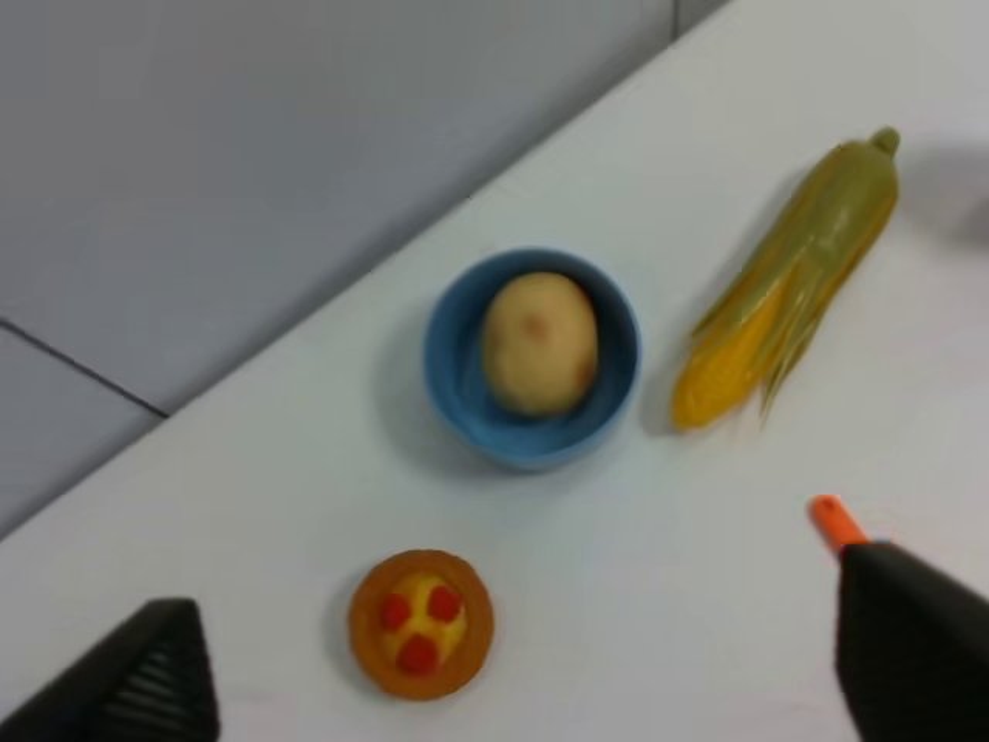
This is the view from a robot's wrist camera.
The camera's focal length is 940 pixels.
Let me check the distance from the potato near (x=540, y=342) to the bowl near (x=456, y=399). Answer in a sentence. As the crow flies, the potato near (x=540, y=342) to the bowl near (x=456, y=399) is 7.1 centimeters.
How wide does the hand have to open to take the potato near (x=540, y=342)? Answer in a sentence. The potato near (x=540, y=342) measures 5.8 centimeters across.
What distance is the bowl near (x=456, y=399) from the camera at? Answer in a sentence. The distance from the camera to the bowl near (x=456, y=399) is 50.2 centimeters.
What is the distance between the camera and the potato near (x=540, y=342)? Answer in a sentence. Judging by eye, the potato near (x=540, y=342) is 45.4 centimeters from the camera.
